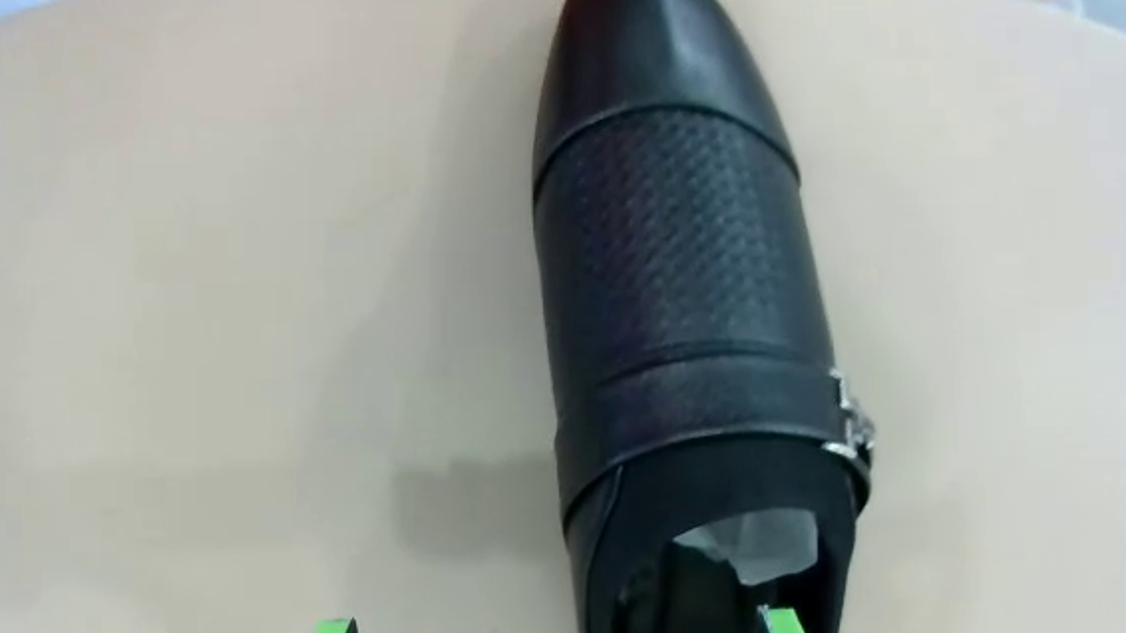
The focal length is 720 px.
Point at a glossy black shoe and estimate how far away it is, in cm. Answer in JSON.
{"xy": [713, 438], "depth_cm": 15.3}
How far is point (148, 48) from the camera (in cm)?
21.5
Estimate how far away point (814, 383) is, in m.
0.163
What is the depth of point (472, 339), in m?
0.237
